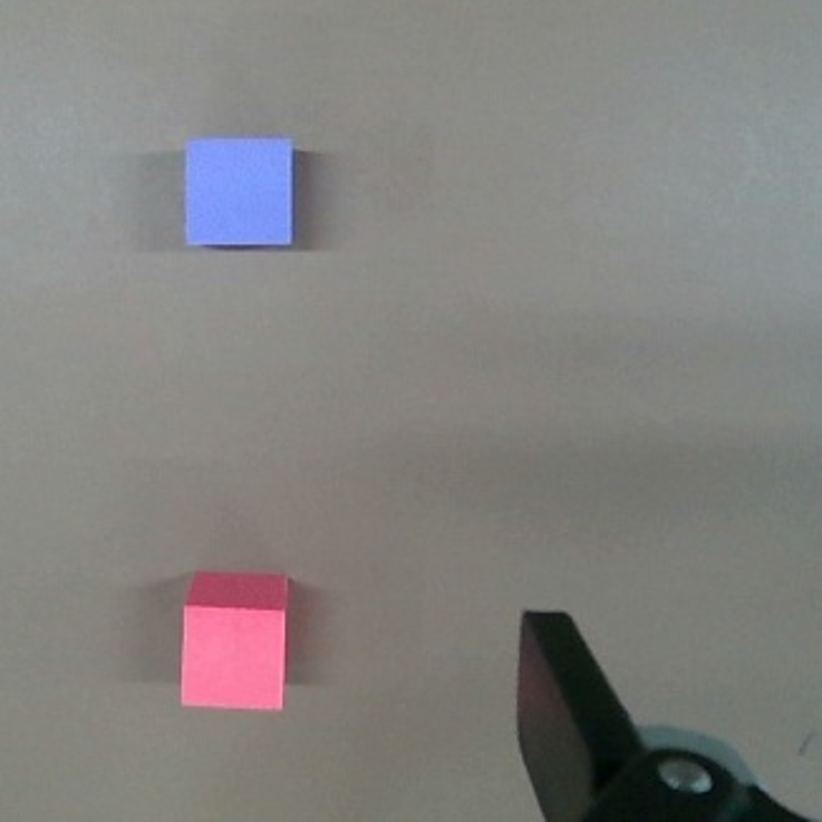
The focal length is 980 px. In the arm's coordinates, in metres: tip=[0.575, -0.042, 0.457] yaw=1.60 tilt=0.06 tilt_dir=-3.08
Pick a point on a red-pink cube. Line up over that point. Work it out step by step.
Red-pink cube: at (230, 608)
Where the gripper would land: (280, 378)
Offset right in the image: about -0.031 m
Offset up in the image: about -0.131 m
Image right, in the arm's axes = (cos(yaw), sin(yaw)) = (cos(1.60), sin(1.60)) = (-0.029, 1.000)
Image up, in the arm's axes = (-sin(yaw), cos(yaw)) = (-1.000, -0.029)
Move = offset right * image right + offset up * image up = -0.031 * (-0.029, 1.000) + (-0.131) * (-1.000, -0.029) = (0.132, -0.027) m
New position = tip + move = (0.575, -0.042) + (0.132, -0.027) = (0.707, -0.069) m
Length of the move = sqrt(0.132^2 + (-0.027)^2) = 0.135 m
Already lined up (within 0.02 m)? 0.135 >= 0.02, so no
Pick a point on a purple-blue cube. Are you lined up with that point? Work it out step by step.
Purple-blue cube: at (238, 175)
Where the gripper would land: (280, 378)
Offset right in the image: about -0.020 m
Offset up in the image: about 0.124 m
Image right, in the arm's axes = (cos(yaw), sin(yaw)) = (cos(1.60), sin(1.60)) = (-0.029, 1.000)
Image up, in the arm's axes = (-sin(yaw), cos(yaw)) = (-1.000, -0.029)
Move = offset right * image right + offset up * image up = -0.020 * (-0.029, 1.000) + 0.124 * (-1.000, -0.029) = (-0.123, -0.024) m
New position = tip + move = (0.575, -0.042) + (-0.123, -0.024) = (0.452, -0.066) m
Length of the move = sqrt((-0.123)^2 + (-0.024)^2) = 0.125 m
Lined up (within 0.02 m)? 0.125 >= 0.02, so no
